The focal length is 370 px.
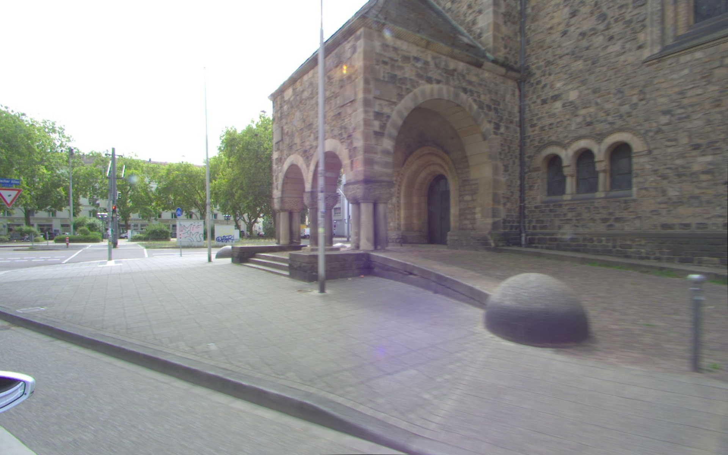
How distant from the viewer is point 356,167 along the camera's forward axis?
10.3 meters

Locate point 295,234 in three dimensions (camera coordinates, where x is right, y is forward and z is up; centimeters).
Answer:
(-286, 1544, 0)

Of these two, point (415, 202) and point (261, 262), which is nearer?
point (261, 262)

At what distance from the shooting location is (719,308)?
5.73m

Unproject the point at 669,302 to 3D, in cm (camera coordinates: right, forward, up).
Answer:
(508, 620, -109)

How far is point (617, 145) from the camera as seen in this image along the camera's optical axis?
11.5 metres

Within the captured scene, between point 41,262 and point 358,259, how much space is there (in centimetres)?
1859

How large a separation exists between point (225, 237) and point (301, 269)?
983 inches

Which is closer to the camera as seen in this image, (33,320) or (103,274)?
(33,320)

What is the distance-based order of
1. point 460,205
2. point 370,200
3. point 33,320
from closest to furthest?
point 33,320 < point 370,200 < point 460,205

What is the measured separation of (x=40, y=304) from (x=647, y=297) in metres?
11.5

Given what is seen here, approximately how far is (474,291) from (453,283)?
2.13 ft

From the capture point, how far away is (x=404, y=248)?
51.7 feet

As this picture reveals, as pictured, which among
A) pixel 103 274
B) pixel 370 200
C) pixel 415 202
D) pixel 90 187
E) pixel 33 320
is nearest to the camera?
pixel 33 320

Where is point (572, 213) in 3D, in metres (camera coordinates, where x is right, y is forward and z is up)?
(6.96, 12.44, 0.68)

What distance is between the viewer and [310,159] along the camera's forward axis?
42.1 feet

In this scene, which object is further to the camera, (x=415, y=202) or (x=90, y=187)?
(x=90, y=187)

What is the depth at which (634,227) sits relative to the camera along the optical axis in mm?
10937

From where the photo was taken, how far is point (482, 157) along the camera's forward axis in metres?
13.2

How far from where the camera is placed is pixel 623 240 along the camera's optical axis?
11.1 m

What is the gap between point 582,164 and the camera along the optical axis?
41.2 feet

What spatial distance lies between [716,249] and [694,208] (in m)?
1.11

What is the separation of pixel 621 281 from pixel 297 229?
11.2 m
